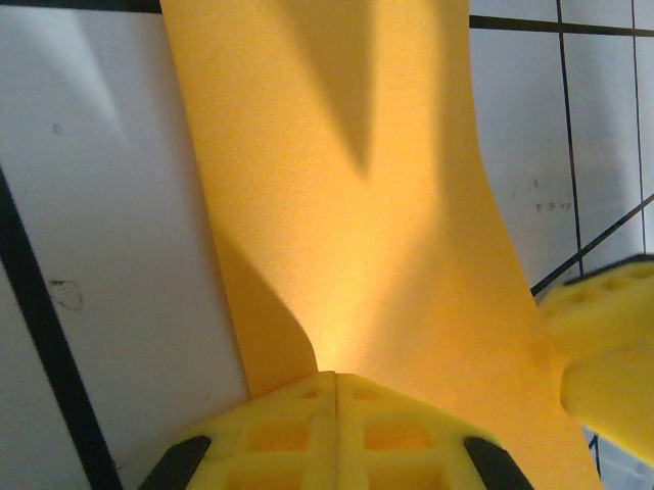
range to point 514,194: 0.148m
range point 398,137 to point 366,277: 0.038m
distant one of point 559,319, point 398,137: Point 559,319
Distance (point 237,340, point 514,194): 0.116m
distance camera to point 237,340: 0.081m
